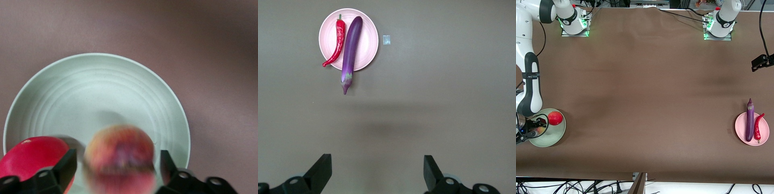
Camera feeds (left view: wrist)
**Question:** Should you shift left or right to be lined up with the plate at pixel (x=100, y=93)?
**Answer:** Left!

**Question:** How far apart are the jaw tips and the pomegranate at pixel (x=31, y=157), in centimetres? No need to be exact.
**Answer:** Around 8 centimetres to the pomegranate at pixel (x=31, y=157).

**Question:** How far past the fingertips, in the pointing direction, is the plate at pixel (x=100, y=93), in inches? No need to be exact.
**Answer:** 2 inches or so.

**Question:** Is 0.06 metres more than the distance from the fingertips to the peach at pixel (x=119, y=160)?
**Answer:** yep

